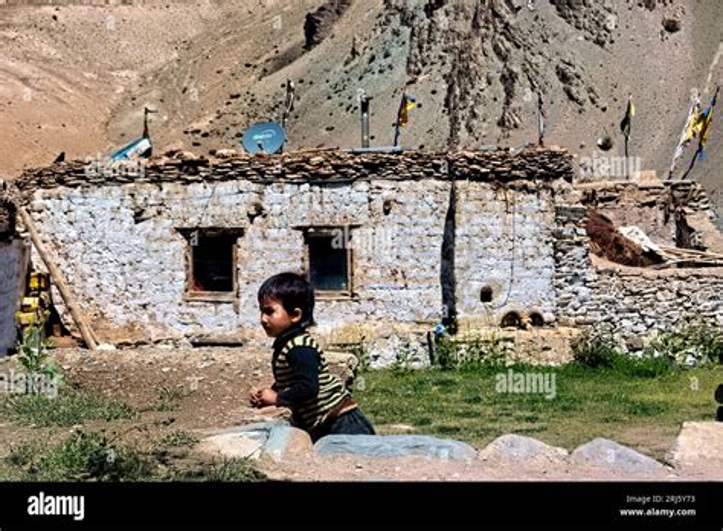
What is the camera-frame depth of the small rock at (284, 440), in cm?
621.9
